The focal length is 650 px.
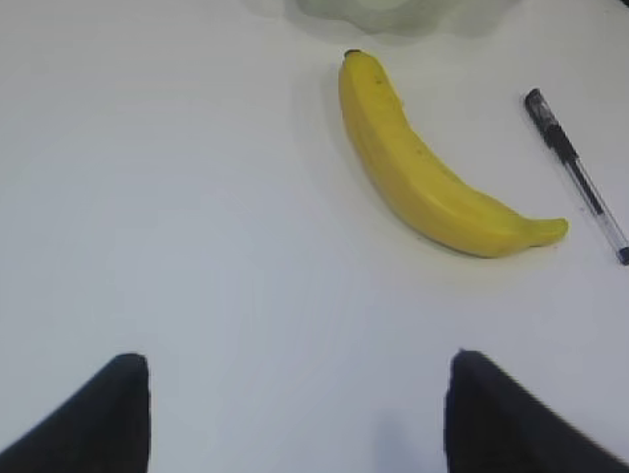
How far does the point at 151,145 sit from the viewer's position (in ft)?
1.434

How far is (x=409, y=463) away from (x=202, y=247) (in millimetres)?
168

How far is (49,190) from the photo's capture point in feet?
1.337

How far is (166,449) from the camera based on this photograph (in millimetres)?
324

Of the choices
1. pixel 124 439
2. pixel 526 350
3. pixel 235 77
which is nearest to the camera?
pixel 124 439

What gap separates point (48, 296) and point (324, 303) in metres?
0.157

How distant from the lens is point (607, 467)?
83mm

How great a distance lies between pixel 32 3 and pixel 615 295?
472 mm

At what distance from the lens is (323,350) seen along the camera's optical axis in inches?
14.23

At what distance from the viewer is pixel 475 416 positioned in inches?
4.13

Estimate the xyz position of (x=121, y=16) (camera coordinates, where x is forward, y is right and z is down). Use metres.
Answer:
(0.511, -0.153, -0.174)

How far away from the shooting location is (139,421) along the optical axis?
0.111m

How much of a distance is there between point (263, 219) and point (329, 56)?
166mm

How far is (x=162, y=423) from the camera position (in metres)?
0.331

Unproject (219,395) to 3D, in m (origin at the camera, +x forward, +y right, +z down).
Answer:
(0.342, -0.050, 0.083)

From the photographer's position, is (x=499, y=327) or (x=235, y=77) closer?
(x=499, y=327)

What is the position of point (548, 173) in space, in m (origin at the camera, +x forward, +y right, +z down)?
(0.452, 0.159, -0.043)

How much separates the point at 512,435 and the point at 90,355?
29.8cm

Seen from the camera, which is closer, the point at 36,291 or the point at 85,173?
the point at 36,291

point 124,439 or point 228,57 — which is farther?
point 228,57

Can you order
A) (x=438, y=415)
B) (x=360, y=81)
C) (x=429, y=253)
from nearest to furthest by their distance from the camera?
(x=438, y=415) < (x=429, y=253) < (x=360, y=81)

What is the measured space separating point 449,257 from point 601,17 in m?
0.293

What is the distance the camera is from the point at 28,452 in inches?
3.27
